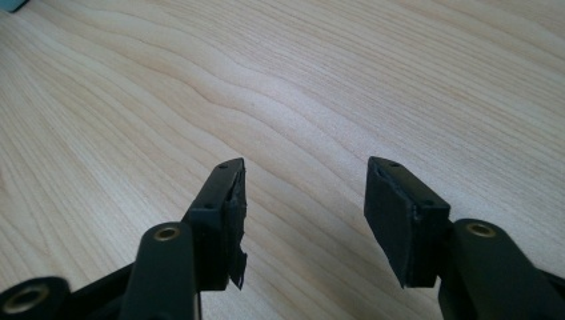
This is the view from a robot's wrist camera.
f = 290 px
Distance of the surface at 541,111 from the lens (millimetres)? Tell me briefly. 127 millimeters from the camera.
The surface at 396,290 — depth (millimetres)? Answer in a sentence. Its depth is about 110 millimeters.
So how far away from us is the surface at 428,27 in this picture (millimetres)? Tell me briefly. 152 millimeters, roughly.
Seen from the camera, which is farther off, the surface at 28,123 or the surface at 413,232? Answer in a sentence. It would be the surface at 28,123.
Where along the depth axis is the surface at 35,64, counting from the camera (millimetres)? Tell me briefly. Somewhere near 189 millimeters.
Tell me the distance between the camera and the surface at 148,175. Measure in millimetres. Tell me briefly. 144 millimeters or so.
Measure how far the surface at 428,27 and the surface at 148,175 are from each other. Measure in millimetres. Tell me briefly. Best guess: 164 millimeters.
